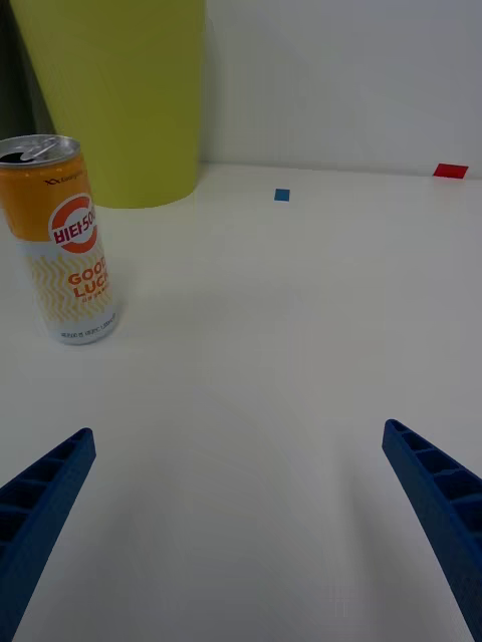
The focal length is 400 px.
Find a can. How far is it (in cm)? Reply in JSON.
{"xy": [66, 241], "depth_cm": 23.4}
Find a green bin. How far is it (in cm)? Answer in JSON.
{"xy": [115, 95], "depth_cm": 38.2}
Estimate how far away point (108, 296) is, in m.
0.28
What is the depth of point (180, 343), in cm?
29.2
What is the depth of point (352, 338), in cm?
30.1
